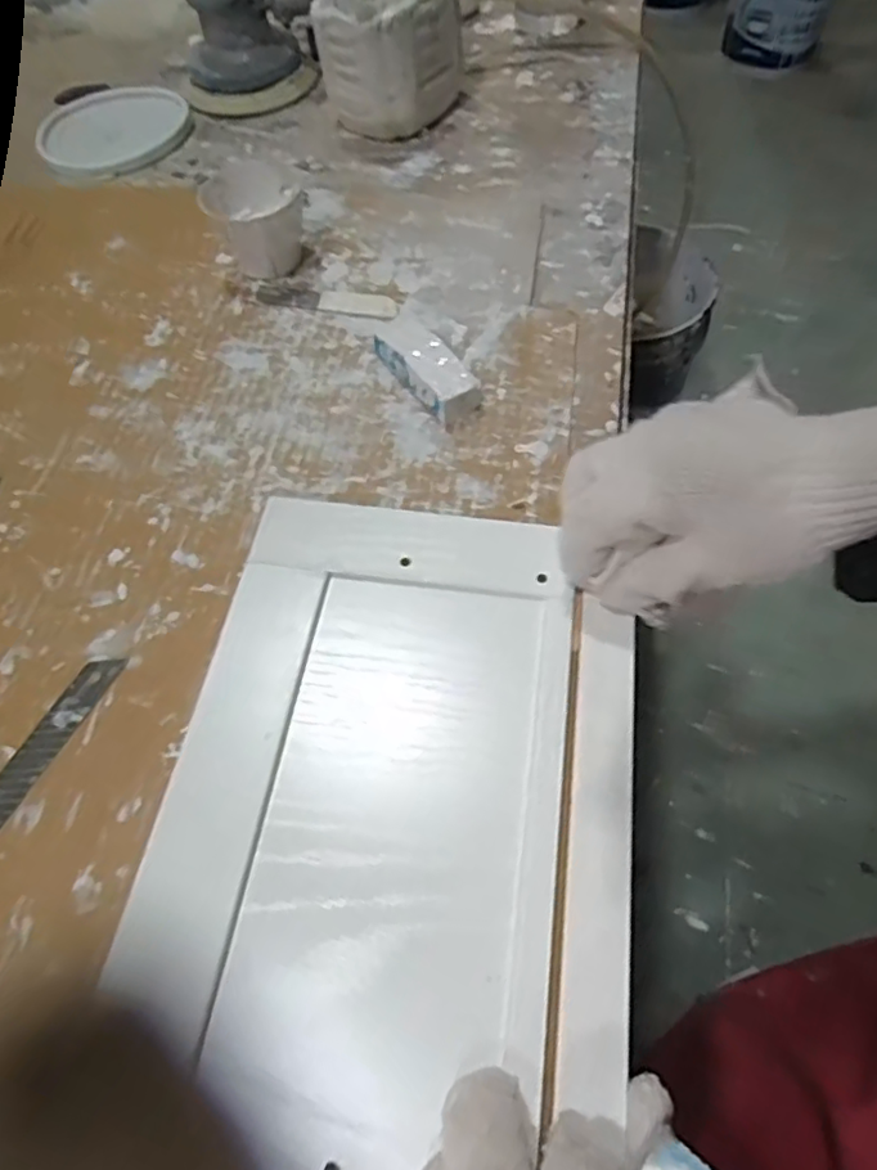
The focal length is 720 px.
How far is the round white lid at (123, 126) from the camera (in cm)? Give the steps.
Edges: (37, 153), (190, 109)
Real size ≈ 13.2 cm
Size in the image = √((190 - 37)² + (153 - 109)²) = 159 px
Distance from the camera = focal length · real size / size in the image = 720 · 13.2 / 159 = 59.8 cm
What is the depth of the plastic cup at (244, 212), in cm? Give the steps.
Edges: (252, 158), (252, 278)
Real size ≈ 7.8 cm
Size in the image = 278 - 158 = 120 px
Distance from the camera = focal length · real size / size in the image = 720 · 7.8 / 120 = 46.8 cm
